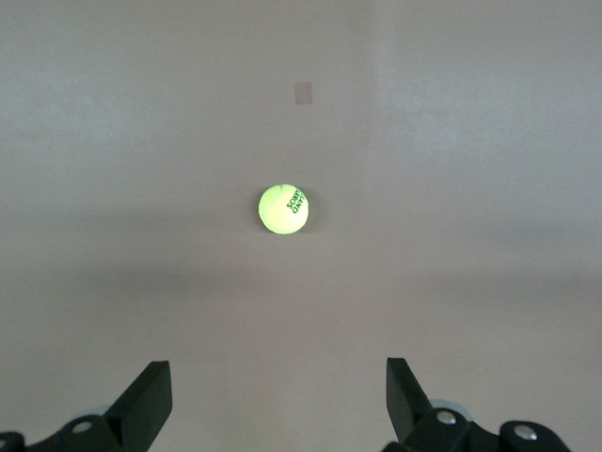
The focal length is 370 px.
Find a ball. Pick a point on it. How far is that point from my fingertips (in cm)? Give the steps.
Where the fingertips would meet: pixel (281, 368), depth ≈ 16.4 cm
Ball: pixel (283, 204), depth ≈ 49.1 cm
Ahead = object depth - fingertip depth = 49.1 - 16.4 = 32.7 cm
Right of the fingertips ≈ -1.7 cm
Down from the fingertips ≈ -9.6 cm
Distance = √(ahead² + right² + down²) = √(32.7² + (-1.7)² + (-9.6)²) = 34.1 cm
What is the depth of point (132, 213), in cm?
52.7
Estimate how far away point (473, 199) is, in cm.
53.9
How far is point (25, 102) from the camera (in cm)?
49.3
